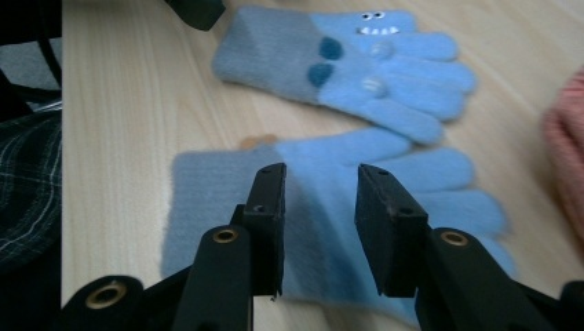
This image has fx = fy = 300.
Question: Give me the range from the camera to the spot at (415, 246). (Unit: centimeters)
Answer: Approx. 7.0 centimeters.

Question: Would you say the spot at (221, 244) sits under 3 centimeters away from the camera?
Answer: No.

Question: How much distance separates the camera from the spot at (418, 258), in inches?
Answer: Approx. 2.8 inches.

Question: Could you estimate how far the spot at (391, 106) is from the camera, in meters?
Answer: Approx. 0.143 meters.

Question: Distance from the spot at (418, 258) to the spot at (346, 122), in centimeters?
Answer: Approx. 9.2 centimeters.

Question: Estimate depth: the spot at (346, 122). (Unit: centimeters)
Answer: Approx. 15.2 centimeters.

